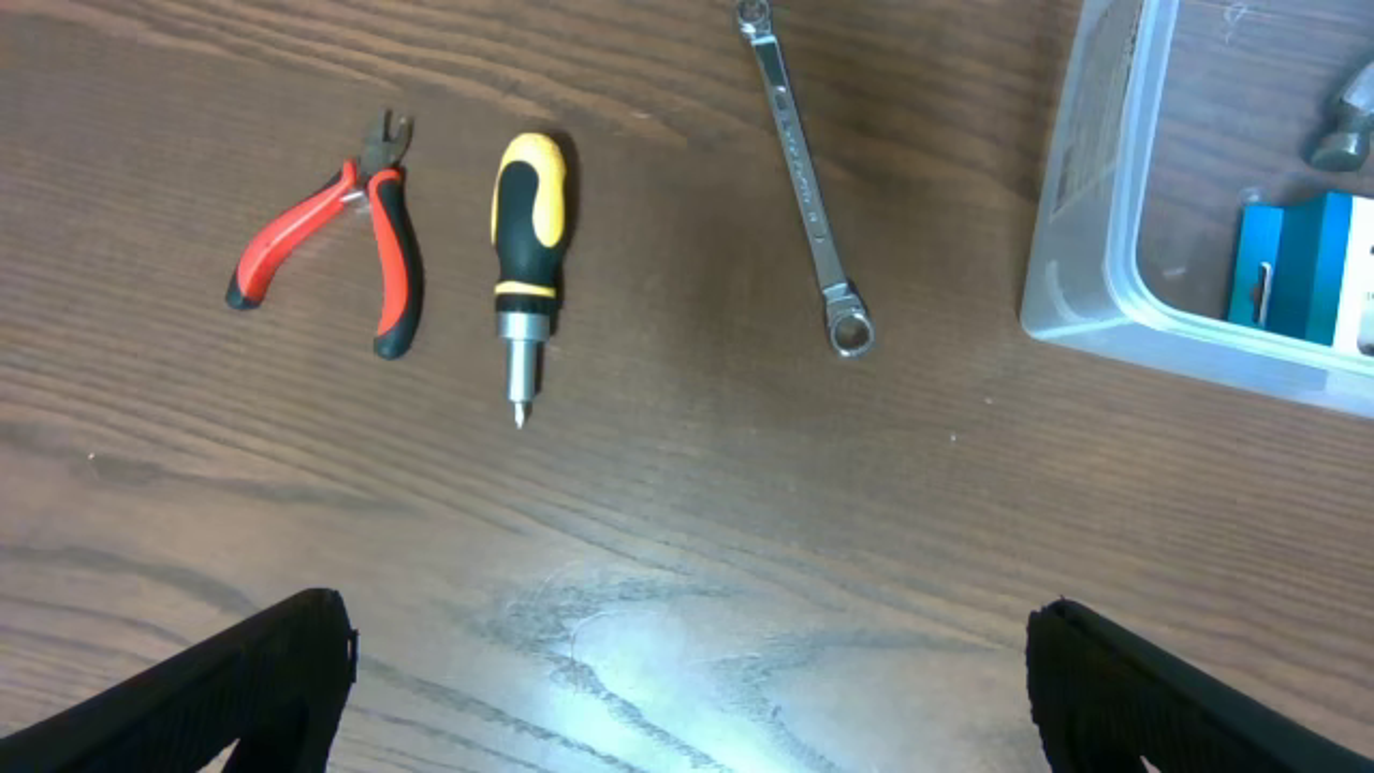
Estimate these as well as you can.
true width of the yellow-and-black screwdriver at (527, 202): 0.9 inches.
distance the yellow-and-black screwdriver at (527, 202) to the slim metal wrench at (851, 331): 5.6 inches.
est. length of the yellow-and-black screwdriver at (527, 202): 4.5 inches.
